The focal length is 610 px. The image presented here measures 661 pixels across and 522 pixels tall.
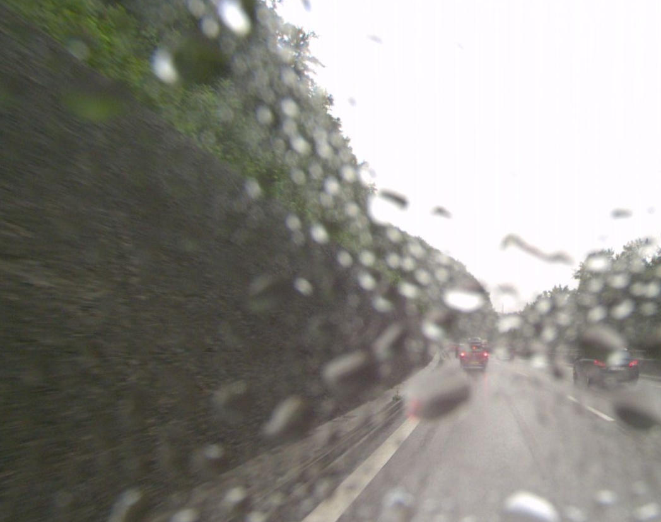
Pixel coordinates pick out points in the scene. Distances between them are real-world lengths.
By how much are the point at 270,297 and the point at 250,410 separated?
2860 mm

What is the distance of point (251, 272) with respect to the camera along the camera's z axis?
999 cm

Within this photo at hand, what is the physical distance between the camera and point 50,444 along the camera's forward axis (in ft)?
15.8

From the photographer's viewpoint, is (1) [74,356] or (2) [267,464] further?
(2) [267,464]

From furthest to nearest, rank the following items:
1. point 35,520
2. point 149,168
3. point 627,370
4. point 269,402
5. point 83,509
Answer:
1. point 627,370
2. point 269,402
3. point 149,168
4. point 83,509
5. point 35,520

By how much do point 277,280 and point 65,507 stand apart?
6714 mm

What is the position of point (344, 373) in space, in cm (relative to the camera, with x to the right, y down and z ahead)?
(35, 246, 1367)

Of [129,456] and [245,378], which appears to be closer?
[129,456]

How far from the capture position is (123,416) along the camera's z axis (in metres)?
5.66

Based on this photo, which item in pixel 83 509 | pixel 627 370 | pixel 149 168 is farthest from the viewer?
pixel 627 370

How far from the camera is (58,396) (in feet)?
16.6

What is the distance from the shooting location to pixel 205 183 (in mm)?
9545

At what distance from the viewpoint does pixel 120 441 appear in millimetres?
5468

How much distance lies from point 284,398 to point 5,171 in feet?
16.5

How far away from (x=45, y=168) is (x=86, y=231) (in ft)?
1.90

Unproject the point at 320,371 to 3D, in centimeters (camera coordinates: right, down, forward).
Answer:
(-14, 208, 1184)

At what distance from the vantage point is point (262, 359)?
9.27 m

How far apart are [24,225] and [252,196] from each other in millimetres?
6362

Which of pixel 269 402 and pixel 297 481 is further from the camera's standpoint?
pixel 269 402

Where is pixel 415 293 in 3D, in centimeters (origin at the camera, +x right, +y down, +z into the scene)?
(710, 260, 4979)

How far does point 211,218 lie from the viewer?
9.26m

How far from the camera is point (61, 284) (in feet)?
18.7

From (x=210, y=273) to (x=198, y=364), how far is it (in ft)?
5.43
